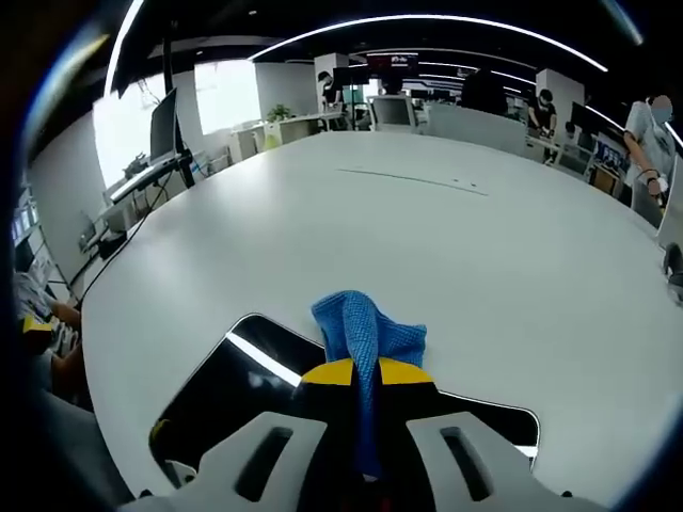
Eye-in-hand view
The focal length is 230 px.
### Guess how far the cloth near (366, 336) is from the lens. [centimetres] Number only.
10.9

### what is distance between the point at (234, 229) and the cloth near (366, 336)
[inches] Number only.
10.2

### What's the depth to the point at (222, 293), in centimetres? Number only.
18.8

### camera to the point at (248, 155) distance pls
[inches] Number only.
149.7

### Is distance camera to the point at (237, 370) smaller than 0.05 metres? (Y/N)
N

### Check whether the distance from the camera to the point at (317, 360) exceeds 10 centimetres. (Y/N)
Y

